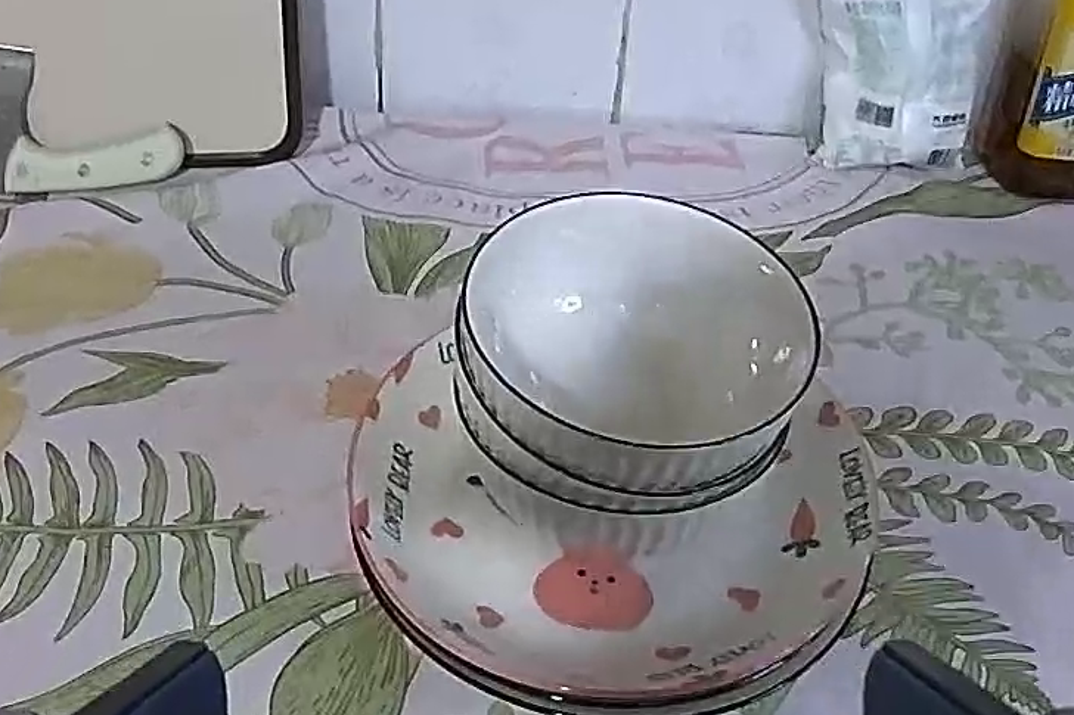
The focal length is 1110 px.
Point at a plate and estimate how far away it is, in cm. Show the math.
Position in the image: (508, 583)
Edges: (350, 504), (866, 570)
Size in the image = sqrt((866 - 350)^2 + (570 - 504)^2) = 520 px
Real size: about 18.9 cm
Distance from the camera = focal length * real size / size in the image = 1110 * 18.9 / 520 = 40.3 cm
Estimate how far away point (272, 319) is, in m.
0.54
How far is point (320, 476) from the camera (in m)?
0.47
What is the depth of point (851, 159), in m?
0.67
